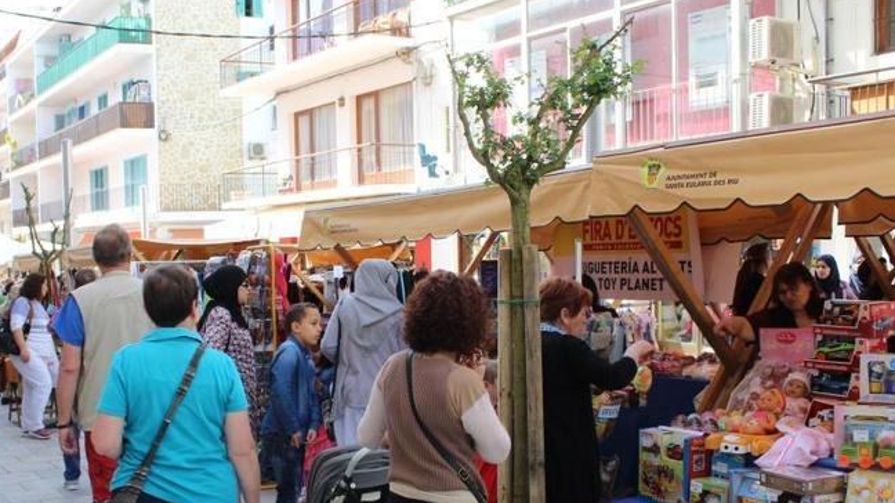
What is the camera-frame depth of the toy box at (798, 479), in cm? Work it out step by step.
Edge pixels: (760, 480), (845, 480)
Physical span parallel to the image plane ≈ 38.5 cm
Span in the image = 845 - 760 = 85 px
Focal length ≈ 1050 px
Distance from the camera = focal length * physical span / span in the image = 1050 * 38.5 / 85 = 475.6 cm
